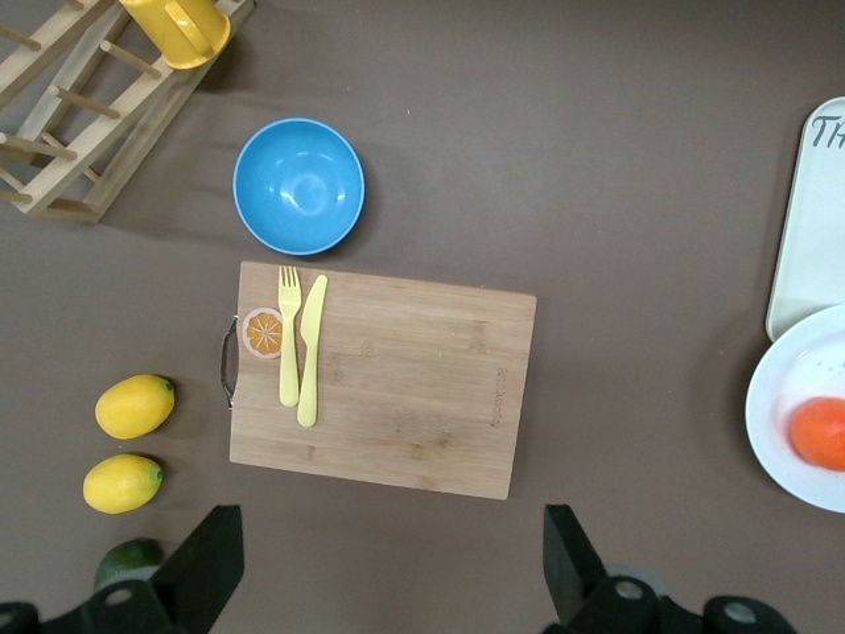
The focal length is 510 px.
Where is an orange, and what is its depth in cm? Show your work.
Pixel: (816, 432)
Edge pixels: (817, 399), (817, 465)
Size in pixels = 465 - 399 = 66 px
Real size ~ 7.0 cm
Distance from the camera = focal length * real size / size in pixels = 510 * 7.0 / 66 = 54.1 cm
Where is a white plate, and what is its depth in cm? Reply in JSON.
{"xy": [802, 369], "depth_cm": 54.9}
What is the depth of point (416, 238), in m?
0.57
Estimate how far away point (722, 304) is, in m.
0.56
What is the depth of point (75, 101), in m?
0.47
